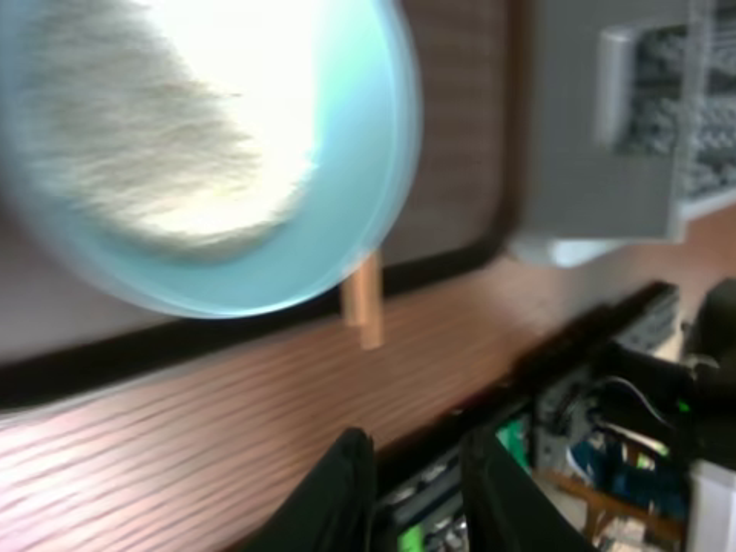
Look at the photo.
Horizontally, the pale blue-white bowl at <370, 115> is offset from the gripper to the left.
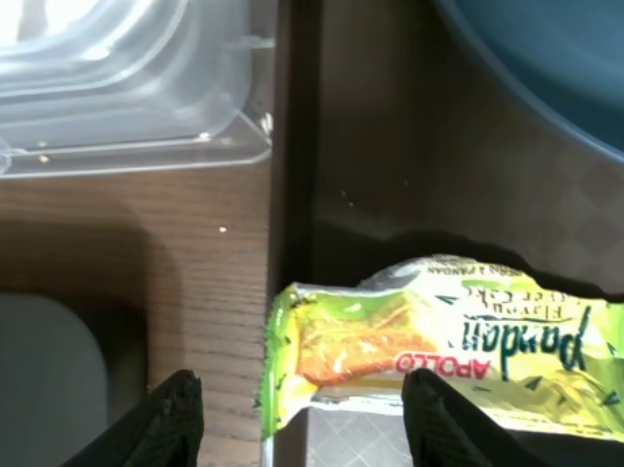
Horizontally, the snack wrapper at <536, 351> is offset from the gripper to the right.
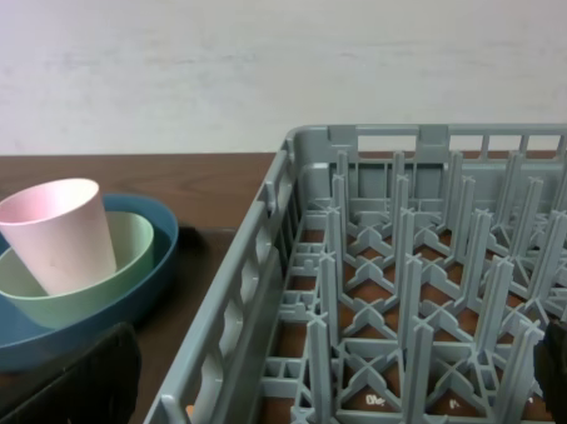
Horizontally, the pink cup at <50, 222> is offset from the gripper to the left.
